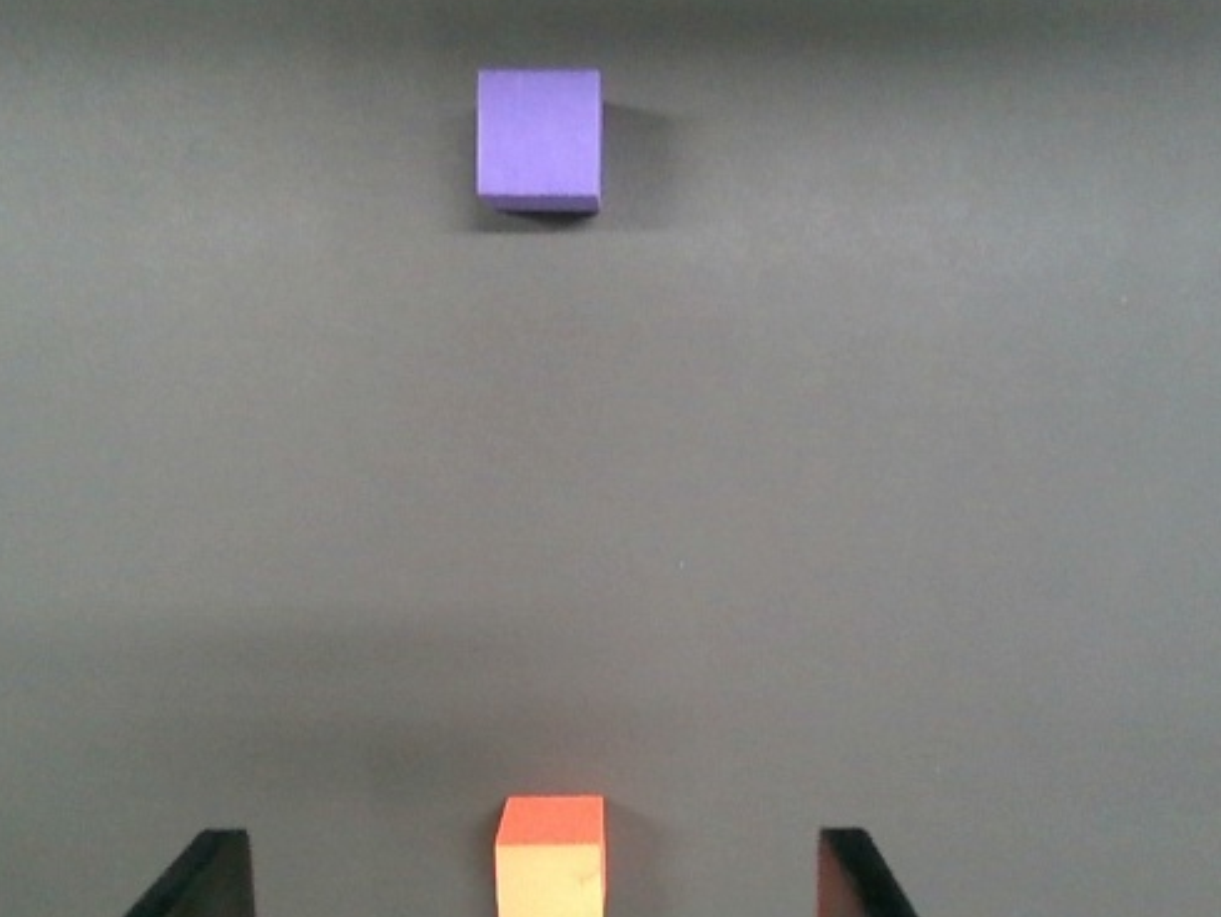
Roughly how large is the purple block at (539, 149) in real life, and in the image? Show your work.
True size: about 6.7 cm
Edges: (539, 71), (539, 210)
Apparent size = 210 - 71 = 139 px
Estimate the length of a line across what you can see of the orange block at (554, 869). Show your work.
True size: about 6.1 cm
Edges: (497, 869), (604, 869)
Apparent size = 604 - 497 = 107 px
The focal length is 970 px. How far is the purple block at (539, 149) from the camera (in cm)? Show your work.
Depth = focal length * true size / apparent size = 970 * 6.7 / 139 = 46.8 cm
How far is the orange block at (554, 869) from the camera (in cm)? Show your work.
Depth = focal length * true size / apparent size = 970 * 6.1 / 107 = 55.3 cm
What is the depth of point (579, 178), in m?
0.49
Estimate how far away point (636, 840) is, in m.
0.61
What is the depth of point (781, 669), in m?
0.58
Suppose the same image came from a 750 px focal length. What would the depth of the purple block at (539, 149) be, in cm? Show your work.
Depth = focal length * true size / apparent size = 750 * 6.7 / 139 = 36.2 cm
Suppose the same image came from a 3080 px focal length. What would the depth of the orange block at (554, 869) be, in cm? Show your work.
Depth = focal length * true size / apparent size = 3080 * 6.1 / 107 = 175.6 cm
